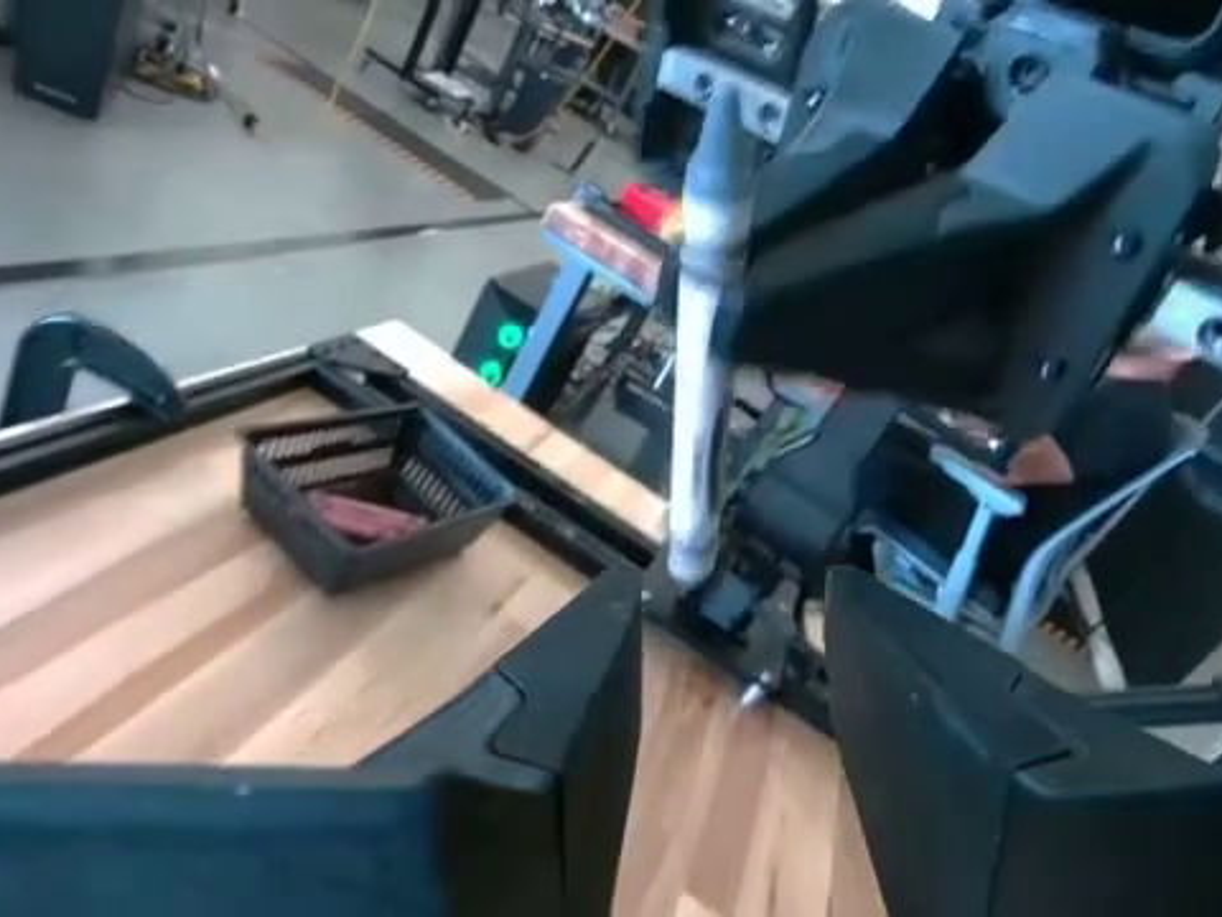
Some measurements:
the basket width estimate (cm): 16.2
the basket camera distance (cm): 59.8
